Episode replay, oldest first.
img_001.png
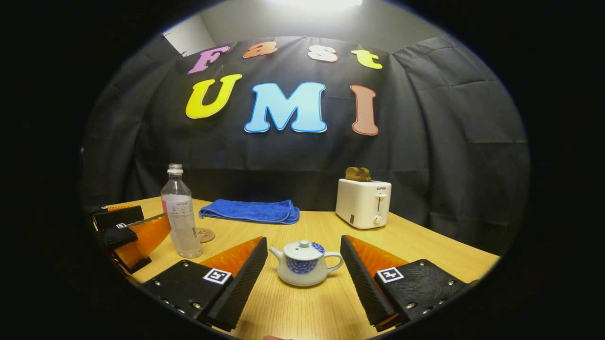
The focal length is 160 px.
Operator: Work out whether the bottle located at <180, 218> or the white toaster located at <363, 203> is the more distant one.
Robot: white toaster
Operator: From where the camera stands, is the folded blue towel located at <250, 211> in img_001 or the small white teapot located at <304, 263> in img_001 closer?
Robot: small white teapot
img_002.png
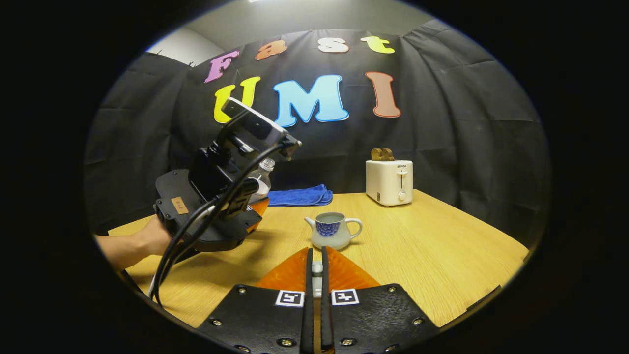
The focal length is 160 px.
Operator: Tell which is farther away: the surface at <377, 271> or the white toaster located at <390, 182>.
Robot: white toaster located at <390, 182>
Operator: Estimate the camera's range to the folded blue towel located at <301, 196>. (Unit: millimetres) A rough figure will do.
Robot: 600
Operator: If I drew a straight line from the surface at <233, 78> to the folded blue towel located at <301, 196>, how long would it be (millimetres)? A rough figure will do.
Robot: 888
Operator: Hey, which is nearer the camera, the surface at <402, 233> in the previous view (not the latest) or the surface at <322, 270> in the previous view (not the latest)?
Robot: surface at <322, 270> in the previous view (not the latest)
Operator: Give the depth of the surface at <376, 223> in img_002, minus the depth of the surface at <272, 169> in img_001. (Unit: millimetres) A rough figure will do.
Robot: -232
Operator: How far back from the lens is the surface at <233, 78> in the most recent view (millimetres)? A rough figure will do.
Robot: 651
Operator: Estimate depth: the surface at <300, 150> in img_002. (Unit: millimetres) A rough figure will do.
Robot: 686
